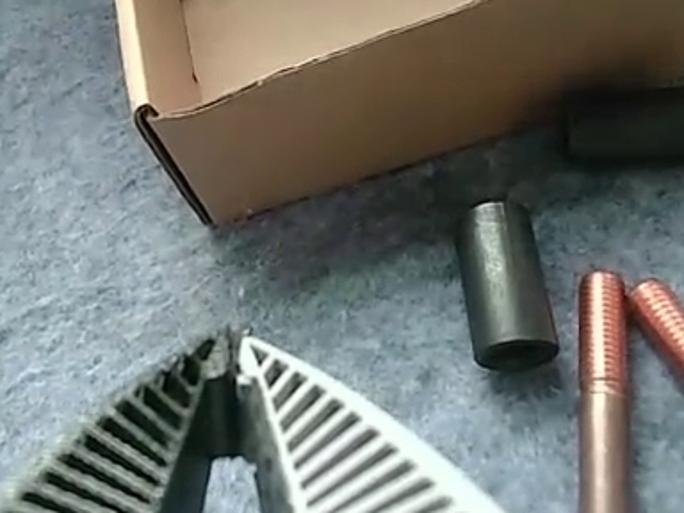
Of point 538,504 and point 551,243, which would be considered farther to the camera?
point 551,243

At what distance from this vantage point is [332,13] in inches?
9.55

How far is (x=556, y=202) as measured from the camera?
0.653 ft

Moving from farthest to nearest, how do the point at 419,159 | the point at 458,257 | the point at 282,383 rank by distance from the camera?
1. the point at 419,159
2. the point at 458,257
3. the point at 282,383

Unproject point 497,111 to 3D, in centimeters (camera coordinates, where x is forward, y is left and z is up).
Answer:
(20.0, -3.8, 3.6)

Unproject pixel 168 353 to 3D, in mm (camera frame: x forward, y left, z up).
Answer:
(200, 44, -24)

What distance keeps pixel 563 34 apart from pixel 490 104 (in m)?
0.02

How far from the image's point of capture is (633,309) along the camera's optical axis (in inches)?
7.10

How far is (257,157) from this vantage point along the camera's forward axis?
193 millimetres

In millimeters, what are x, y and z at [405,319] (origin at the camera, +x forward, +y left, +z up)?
(192, -15, -15)

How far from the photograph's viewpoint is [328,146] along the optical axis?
0.645 feet

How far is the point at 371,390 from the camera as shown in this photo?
0.18 meters

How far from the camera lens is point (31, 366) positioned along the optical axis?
207 millimetres

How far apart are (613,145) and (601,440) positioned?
0.07 m

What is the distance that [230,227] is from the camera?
0.21 meters

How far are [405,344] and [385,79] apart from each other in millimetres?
61

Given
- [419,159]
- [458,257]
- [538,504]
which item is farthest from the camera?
[419,159]

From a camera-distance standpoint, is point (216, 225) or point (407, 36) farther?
point (216, 225)

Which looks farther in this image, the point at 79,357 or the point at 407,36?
the point at 79,357

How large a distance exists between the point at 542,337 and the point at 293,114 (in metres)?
0.07

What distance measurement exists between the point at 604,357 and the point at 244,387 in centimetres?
8.6

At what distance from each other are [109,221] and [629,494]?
0.484 feet

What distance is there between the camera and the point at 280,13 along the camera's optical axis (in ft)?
0.81
